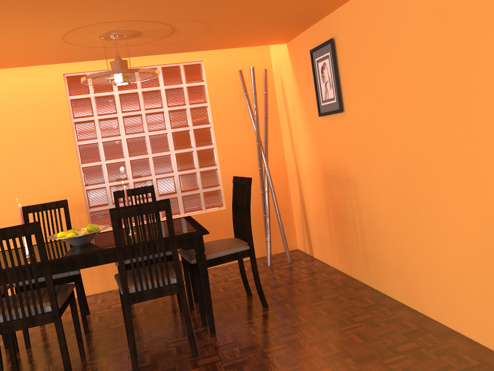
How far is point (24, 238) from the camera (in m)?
2.573
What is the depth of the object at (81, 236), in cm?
275.8
